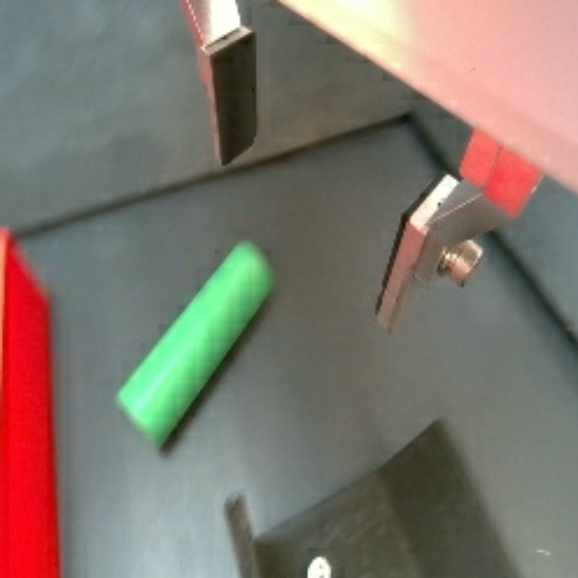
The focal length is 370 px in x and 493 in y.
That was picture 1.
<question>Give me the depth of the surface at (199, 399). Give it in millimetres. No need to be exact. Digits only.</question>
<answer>218</answer>
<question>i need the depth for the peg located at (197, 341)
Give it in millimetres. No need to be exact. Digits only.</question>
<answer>205</answer>
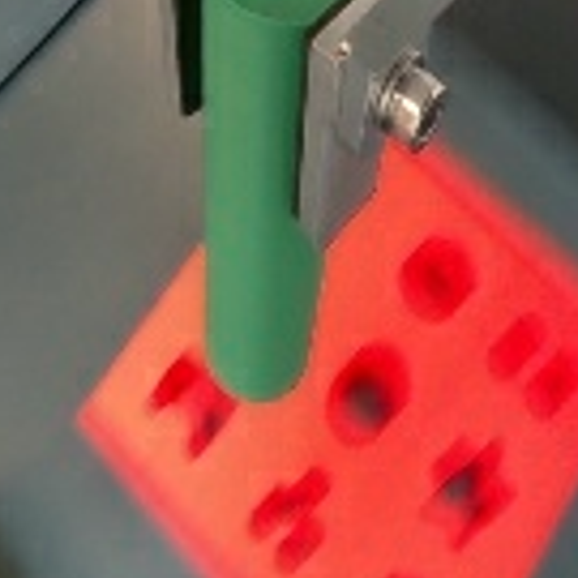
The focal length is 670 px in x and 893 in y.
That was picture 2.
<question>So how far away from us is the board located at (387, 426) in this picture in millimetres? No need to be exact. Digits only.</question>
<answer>381</answer>
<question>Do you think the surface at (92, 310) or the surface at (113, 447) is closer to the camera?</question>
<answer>surface at (113, 447)</answer>
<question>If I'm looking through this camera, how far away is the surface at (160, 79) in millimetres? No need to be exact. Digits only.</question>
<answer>505</answer>
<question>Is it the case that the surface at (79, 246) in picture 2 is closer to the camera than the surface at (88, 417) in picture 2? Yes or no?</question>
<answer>No</answer>
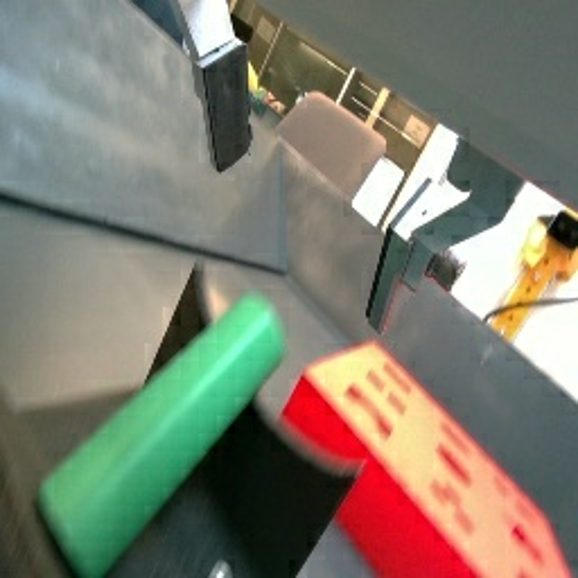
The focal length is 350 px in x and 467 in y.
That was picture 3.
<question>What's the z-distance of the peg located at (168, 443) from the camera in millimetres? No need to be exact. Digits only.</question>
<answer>129</answer>
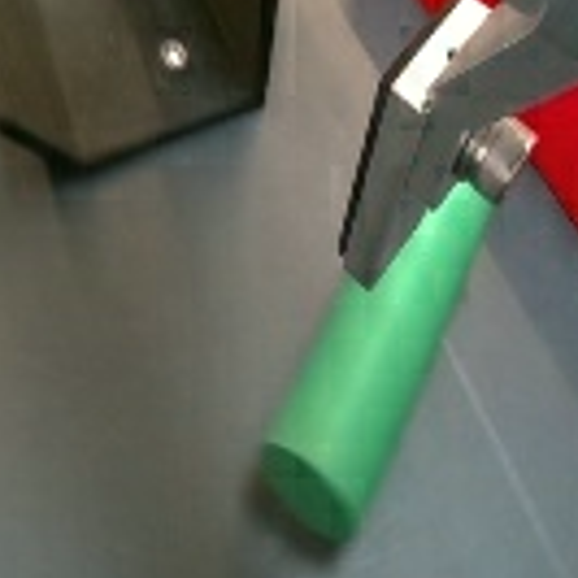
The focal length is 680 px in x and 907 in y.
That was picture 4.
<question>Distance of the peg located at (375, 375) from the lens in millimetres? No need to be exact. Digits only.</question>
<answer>201</answer>
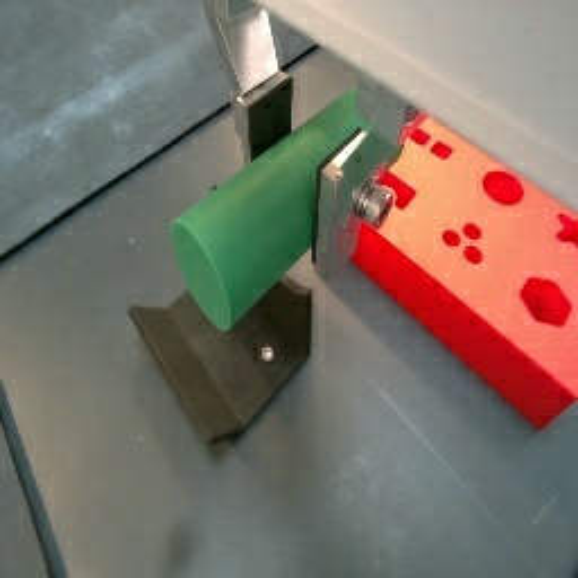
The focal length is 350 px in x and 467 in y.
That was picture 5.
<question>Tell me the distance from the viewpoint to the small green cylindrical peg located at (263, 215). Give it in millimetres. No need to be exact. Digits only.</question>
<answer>122</answer>
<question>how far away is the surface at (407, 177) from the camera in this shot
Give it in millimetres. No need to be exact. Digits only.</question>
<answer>336</answer>
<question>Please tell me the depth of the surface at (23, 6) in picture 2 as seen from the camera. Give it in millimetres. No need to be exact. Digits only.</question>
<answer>500</answer>
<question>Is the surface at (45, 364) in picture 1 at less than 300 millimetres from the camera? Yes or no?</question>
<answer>Yes</answer>
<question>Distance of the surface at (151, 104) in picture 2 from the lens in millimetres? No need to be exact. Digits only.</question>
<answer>498</answer>
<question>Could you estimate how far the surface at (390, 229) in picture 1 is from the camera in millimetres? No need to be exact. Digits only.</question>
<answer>283</answer>
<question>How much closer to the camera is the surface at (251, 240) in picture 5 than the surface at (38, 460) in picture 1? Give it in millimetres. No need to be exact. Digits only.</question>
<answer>62</answer>
